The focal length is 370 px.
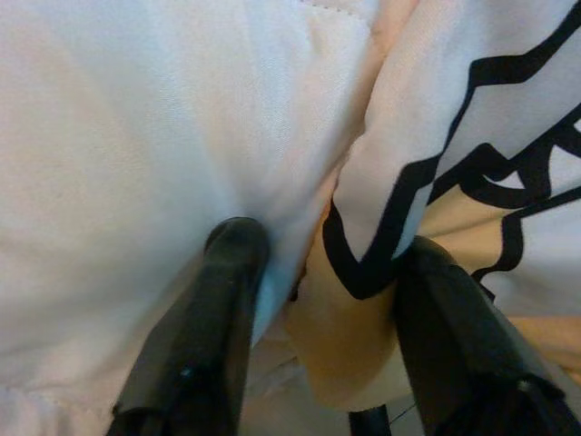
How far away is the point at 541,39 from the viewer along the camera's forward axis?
7.1 cm

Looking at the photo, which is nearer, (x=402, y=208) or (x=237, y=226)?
(x=402, y=208)

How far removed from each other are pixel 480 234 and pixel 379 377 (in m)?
0.044

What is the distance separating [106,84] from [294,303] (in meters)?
0.069

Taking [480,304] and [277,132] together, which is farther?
[277,132]

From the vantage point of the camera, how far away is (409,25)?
71 mm

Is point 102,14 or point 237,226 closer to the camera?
point 102,14

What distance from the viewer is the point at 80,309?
0.097 meters

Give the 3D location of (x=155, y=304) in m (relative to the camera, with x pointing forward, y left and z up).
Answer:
(0.103, 0.039, -0.024)

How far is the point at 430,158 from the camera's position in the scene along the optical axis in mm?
69

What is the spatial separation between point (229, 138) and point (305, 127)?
0.018m

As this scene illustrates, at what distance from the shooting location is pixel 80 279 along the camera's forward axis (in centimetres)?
9.2

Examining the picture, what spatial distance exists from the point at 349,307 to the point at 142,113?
63 millimetres

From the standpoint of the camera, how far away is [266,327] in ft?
0.347

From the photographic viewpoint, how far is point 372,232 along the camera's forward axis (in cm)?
7.4

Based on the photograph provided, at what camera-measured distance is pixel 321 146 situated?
0.085m

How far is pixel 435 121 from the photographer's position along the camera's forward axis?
0.068 meters

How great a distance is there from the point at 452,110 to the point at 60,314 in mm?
106

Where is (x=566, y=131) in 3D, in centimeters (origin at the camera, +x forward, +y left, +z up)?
(8.1, -6.0, 1.9)

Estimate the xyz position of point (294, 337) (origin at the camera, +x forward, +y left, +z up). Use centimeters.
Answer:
(10.4, 0.0, -3.4)

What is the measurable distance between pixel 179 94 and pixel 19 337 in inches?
3.09
